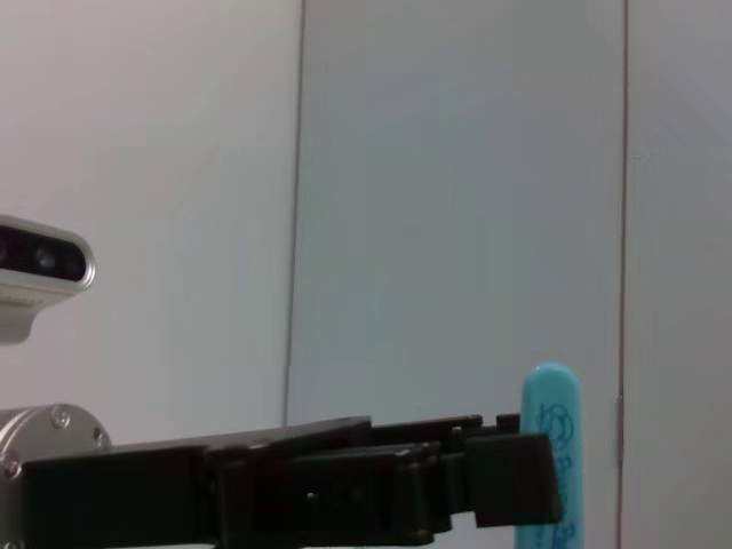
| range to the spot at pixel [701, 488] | 45.1 centimeters |
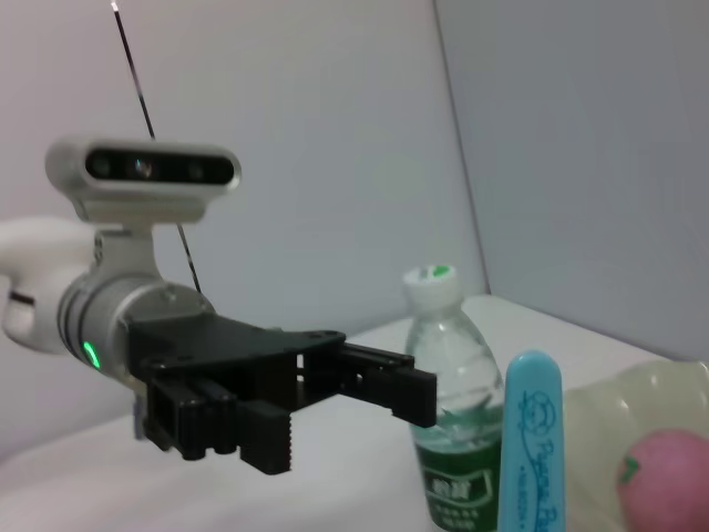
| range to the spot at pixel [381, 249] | 84.3 centimeters |
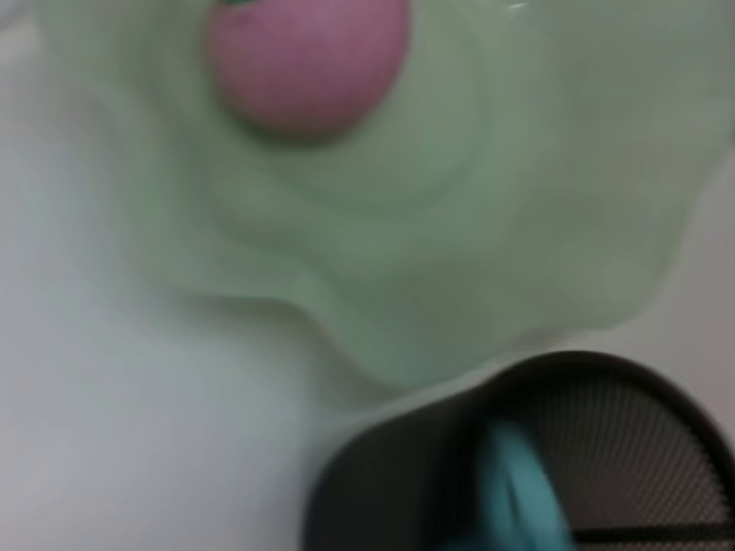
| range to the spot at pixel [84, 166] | 30.8 centimeters |
